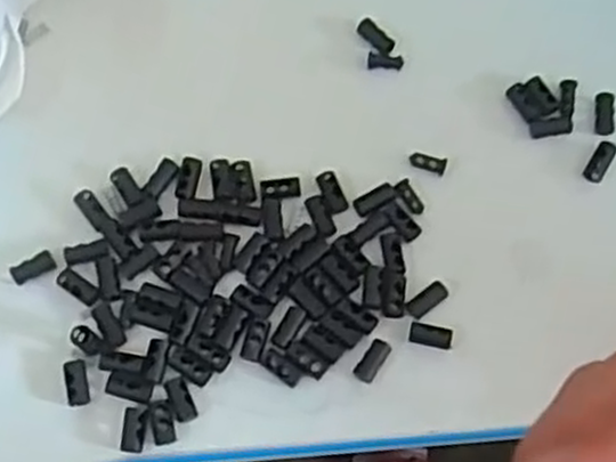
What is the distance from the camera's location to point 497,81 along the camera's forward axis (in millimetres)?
412

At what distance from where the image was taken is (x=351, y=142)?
40.1cm

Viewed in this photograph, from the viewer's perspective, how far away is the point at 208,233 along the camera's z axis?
38.4 cm

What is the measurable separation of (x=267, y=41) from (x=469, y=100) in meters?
0.099

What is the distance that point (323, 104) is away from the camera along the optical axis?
0.408 meters

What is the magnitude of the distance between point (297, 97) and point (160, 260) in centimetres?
10.0

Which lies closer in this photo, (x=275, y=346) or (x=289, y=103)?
(x=275, y=346)

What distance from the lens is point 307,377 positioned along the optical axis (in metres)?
0.361

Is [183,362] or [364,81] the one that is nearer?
[183,362]

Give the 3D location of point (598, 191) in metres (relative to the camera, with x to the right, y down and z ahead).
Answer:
(0.132, -0.018, 0.394)

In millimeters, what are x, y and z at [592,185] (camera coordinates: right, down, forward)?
(130, -21, 396)

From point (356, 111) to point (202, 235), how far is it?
0.092m

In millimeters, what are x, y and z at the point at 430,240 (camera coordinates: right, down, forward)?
(54, 4, 384)

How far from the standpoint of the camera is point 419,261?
1.244 feet

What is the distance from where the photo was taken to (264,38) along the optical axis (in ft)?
1.383

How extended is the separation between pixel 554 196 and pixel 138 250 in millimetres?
188

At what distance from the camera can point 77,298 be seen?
1.230ft

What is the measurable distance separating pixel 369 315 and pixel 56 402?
0.135 meters

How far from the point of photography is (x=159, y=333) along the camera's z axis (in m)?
0.367

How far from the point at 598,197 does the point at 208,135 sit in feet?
0.589

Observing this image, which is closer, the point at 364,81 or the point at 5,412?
the point at 5,412
